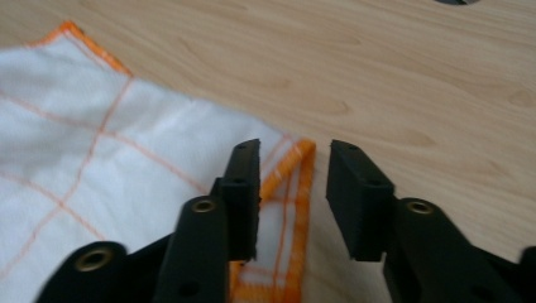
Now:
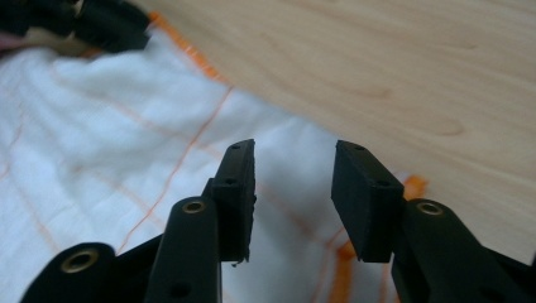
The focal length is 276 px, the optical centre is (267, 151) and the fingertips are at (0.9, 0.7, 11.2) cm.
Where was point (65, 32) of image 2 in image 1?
out of view
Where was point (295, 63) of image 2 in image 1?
[208, 63]
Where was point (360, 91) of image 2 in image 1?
[265, 83]
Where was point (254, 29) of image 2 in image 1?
[171, 35]
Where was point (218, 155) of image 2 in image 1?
[128, 142]
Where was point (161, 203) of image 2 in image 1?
[74, 194]
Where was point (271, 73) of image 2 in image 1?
[186, 73]
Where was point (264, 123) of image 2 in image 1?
[169, 108]
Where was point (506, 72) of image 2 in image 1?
[383, 61]
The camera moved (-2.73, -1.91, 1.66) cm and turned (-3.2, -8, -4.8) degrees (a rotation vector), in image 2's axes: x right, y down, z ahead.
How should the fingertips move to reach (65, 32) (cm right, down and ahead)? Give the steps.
Match in image 1: out of view, so can't triangulate
Estimated depth ≈ 19.1 cm
Right of the camera ≈ -14.2 cm
Down from the camera ≈ -8.4 cm
From the fingertips = (right, down, depth) − fingertips = (-14.2, -8.4, 19.1) − (0.9, 0.7, 11.2) = (-15.1, -9.1, 7.9) cm
If I closed now, would that point be between the fingertips? no
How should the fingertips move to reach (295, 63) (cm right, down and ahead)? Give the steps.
Match in image 1: (208, 63)
Lens distortion: small
With the camera's turn undone = (208, 63) rotated by (3.2, 8, 4.8) degrees = (255, 44)
Parallax in x = 255 − 295 = -40 px
Pixels from centre = 255 − 267 = -12 px
Depth = (focal length × move right − pixels from centre × move ahead) ÷ parallax = (276 × (-2.73) − (-12) × 1.66) ÷ (-40) = (-753.48 − (-19.92)) ÷ (-40) = -733.56 ÷ (-40) = 18.3 cm
Right of the camera = (x − centre x) × depth ÷ focal length = (295 − 267) × 18.3 ÷ 276 = 1.9 cm
Down from the camera = (y − centre y) × depth ÷ focal length = (63 − 151) × 18.3 ÷ 276 = -5.8 cm
From the fingertips = (right, down, depth) − fingertips = (1.9, -5.8, 18.3) − (0.9, 0.7, 11.2) = (1.0, -6.5, 7.1) cm
If I closed now, would that point be between the fingertips? no
